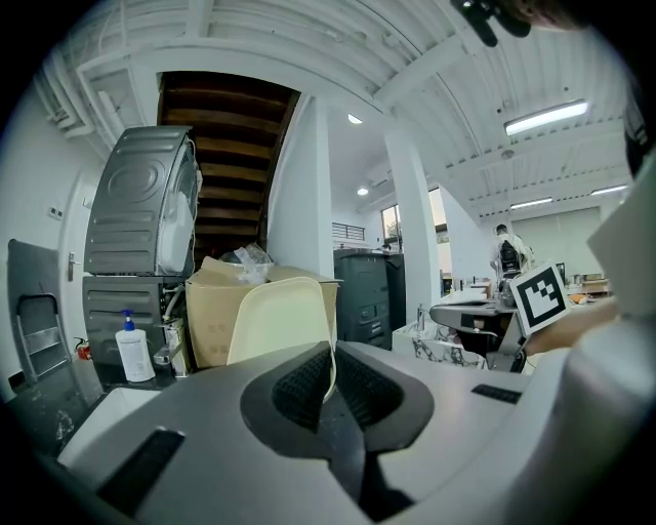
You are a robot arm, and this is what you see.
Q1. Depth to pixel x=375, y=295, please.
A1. 46.9 inches

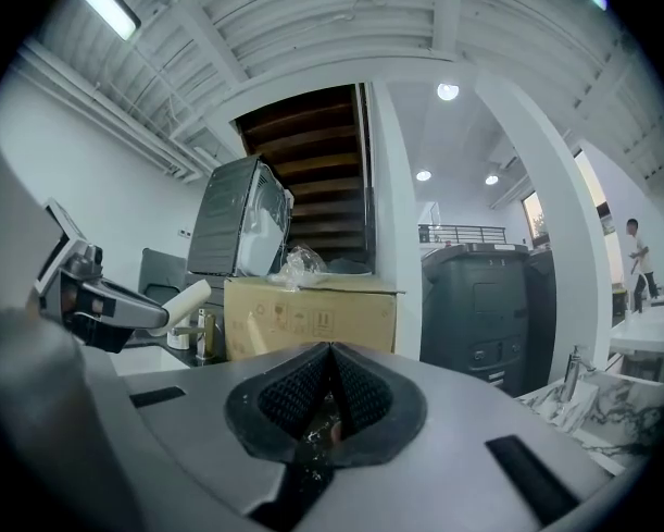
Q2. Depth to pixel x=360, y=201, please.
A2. 75.4 inches

